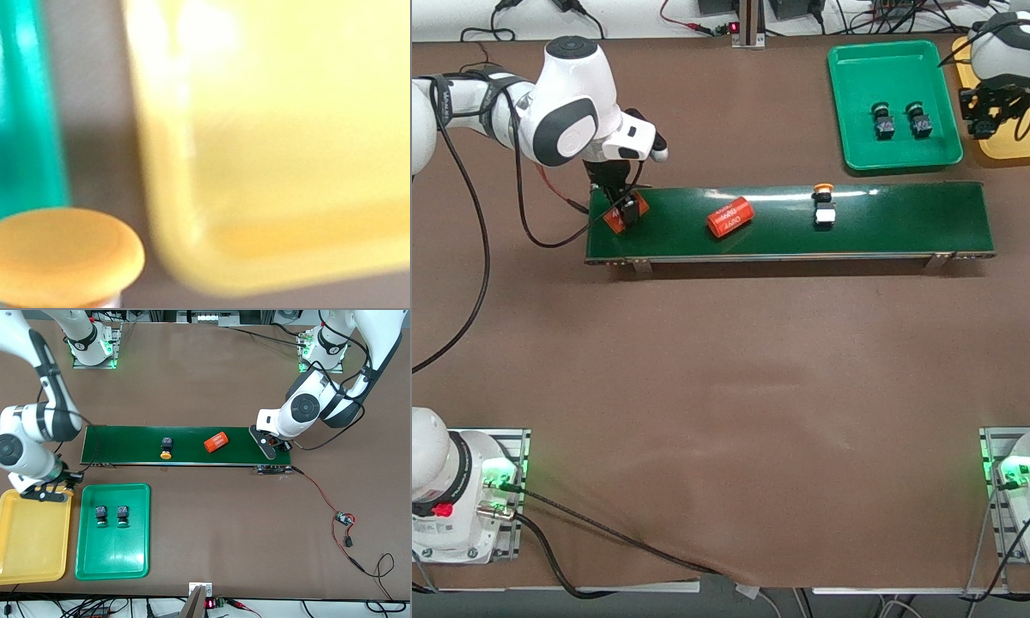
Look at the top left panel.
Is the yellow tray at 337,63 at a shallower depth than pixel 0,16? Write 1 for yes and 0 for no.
0

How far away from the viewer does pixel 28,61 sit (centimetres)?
Approximately 22.9 cm.

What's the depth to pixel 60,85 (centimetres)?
It's roughly 25.3 cm from the lens.

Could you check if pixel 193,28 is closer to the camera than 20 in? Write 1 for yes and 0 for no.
1

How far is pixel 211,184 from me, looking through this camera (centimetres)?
I'd estimate 27.5 cm.

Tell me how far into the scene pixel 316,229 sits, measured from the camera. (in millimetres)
282 mm or so.

